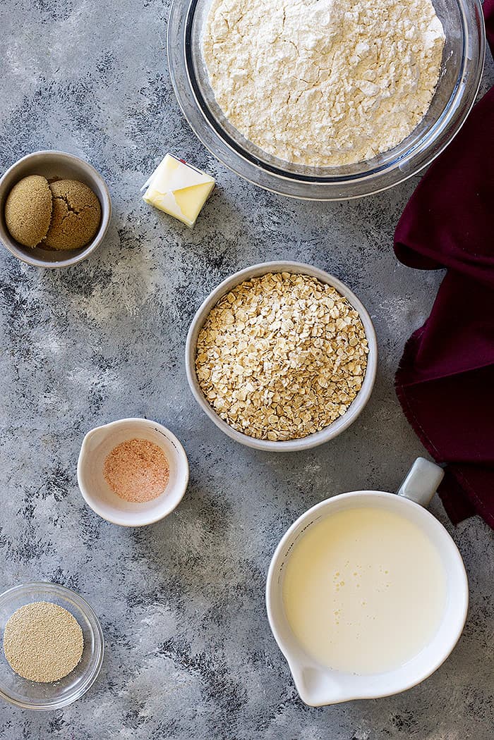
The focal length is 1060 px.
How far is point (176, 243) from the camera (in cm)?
74.3
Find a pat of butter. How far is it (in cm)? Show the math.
Location: (178, 189)
Edges: (152, 173), (203, 205)
Size in pixels = sqrt((203 - 152)^2 + (205 - 173)^2) = 60 px
True size: about 4.1 cm
Depth = focal length * true size / size in pixels = 1060 * 4.1 / 60 = 72.4 cm
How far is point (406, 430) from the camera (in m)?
0.75
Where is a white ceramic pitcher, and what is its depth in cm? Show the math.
Location: (452, 617)
Edges: (319, 706), (432, 464)
Size in pixels = sqrt((432 - 319)^2 + (706 - 464)^2) = 267 px
True size: about 18.2 cm
Depth = focal length * true size / size in pixels = 1060 * 18.2 / 267 = 72.3 cm
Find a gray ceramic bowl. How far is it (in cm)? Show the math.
Location: (310, 438)
Edges: (222, 282), (341, 431)
Size in pixels = sqrt((341 - 222)^2 + (431 - 282)^2) = 191 px
True size: about 12.7 cm
Depth = focal length * true size / size in pixels = 1060 * 12.7 / 191 = 70.5 cm
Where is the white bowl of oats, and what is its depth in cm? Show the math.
Location: (281, 356)
Edges: (186, 340), (375, 372)
Size in pixels = sqrt((375 - 186)^2 + (372 - 340)^2) = 192 px
True size: about 12.7 cm
Depth = focal length * true size / size in pixels = 1060 * 12.7 / 192 = 70.1 cm
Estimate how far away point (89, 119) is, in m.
0.74
